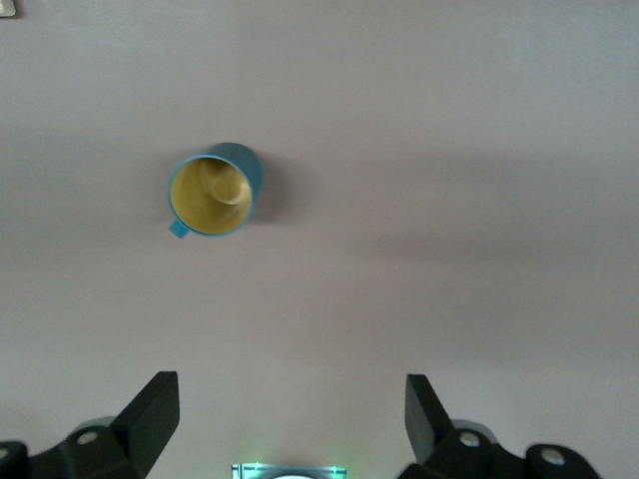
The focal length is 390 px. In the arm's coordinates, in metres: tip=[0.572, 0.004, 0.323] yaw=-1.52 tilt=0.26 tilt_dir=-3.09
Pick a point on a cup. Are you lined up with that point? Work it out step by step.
Cup: at (214, 187)
Going straight down, the gripper lands at: (309, 192)
Error right in the image ≈ -0.113 m
Error up in the image ≈ 0.009 m
Image right, in the arm's axes = (cos(yaw), sin(yaw)) = (cos(-1.52), sin(-1.52)) = (0.051, -0.999)
Image up, in the arm's axes = (-sin(yaw), cos(yaw)) = (0.999, 0.051)
Move = error right × image right + error up × image up = -0.113 × (0.051, -0.999) + 0.009 × (0.999, 0.051) = (0.003, 0.113) m
Goal = tip + move = (0.572, 0.004) + (0.003, 0.113) = (0.575, 0.117) m
Length of the move = √(0.003² + 0.113²) = 0.113 m
Lined up (within 0.02 m)? 0.113 ≥ 0.02, so no
